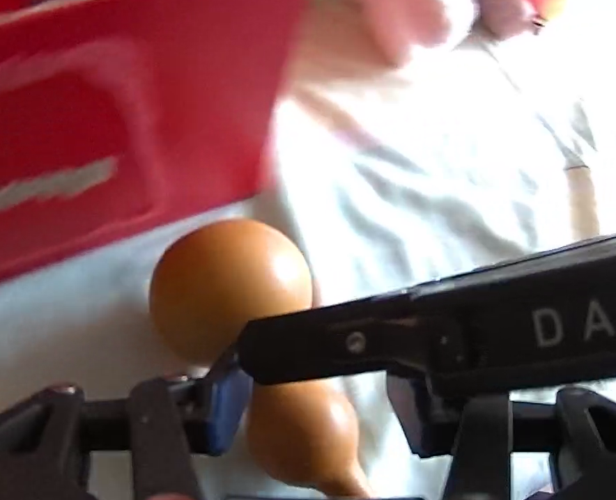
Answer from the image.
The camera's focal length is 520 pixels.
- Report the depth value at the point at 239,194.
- Maybe 23.3 centimetres.
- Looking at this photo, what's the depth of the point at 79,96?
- Its depth is about 13.4 centimetres.
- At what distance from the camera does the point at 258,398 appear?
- About 14.3 centimetres.
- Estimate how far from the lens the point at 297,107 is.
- 27.2 centimetres, roughly.
